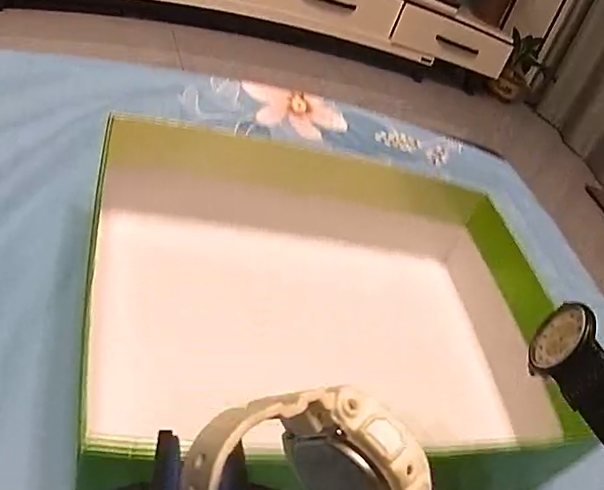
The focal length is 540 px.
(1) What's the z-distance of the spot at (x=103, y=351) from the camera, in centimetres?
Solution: Approximately 26.1 cm.
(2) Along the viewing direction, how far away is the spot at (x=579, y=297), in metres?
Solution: It's about 0.504 m away.
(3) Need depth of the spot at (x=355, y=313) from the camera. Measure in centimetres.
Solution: About 35.4 cm from the camera.
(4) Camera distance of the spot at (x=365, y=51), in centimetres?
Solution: I'd say 208.2 cm.
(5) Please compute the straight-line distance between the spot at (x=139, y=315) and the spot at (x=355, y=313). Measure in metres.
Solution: Around 0.142 m, point to point.
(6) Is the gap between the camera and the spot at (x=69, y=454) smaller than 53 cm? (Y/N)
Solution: Y.
